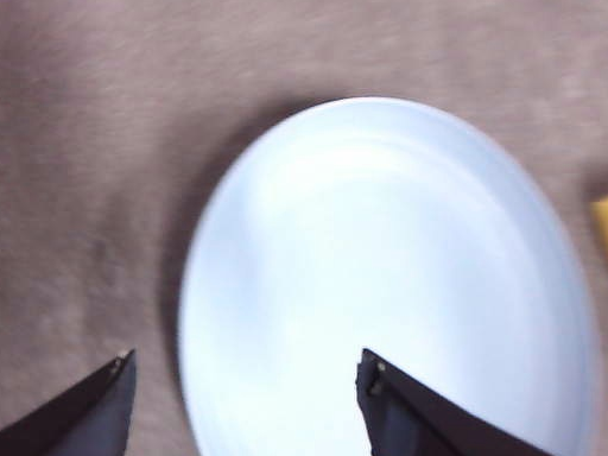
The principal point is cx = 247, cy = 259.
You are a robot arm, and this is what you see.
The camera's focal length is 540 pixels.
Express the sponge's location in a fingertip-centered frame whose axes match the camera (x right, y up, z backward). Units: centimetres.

(19.6, 5.4, -16.7)

